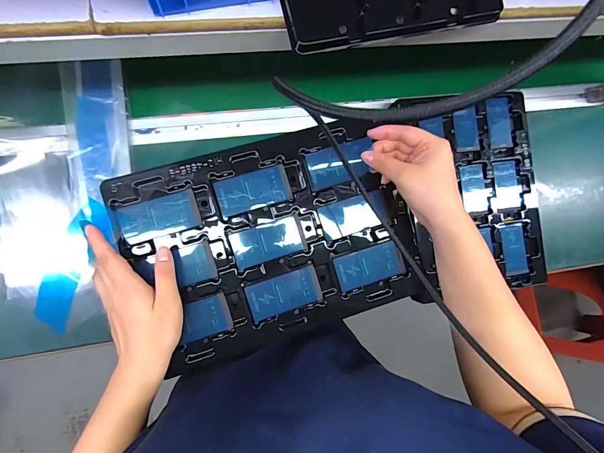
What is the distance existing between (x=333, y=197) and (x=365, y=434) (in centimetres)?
25.9

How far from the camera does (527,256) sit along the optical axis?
0.574 m

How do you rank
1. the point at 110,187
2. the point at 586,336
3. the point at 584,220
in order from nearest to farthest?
1. the point at 110,187
2. the point at 584,220
3. the point at 586,336

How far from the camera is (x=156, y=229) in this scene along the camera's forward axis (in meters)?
0.377

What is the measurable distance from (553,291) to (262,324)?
1.401m

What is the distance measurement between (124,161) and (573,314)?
160.7cm

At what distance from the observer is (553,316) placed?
1375mm

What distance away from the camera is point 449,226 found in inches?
13.66

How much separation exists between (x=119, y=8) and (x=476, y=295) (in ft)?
1.412

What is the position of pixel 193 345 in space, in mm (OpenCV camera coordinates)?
(-120, 132, 381)

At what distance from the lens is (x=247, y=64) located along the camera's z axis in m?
0.632

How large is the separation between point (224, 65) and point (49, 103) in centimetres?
27.8

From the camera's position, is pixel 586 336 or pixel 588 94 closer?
pixel 588 94

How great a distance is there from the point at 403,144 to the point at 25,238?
1.753ft

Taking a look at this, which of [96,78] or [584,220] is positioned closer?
[96,78]

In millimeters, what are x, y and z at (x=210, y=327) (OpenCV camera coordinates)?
(-103, 113, 383)

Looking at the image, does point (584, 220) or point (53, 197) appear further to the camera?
point (584, 220)

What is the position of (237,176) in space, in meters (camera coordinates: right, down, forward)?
(-0.074, -0.057, 0.393)

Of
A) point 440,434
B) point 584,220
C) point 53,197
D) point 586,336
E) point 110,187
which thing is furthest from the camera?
point 586,336

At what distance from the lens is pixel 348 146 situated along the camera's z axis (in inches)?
16.33

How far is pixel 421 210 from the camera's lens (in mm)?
359

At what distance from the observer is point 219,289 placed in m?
0.383

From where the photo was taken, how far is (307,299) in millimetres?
400
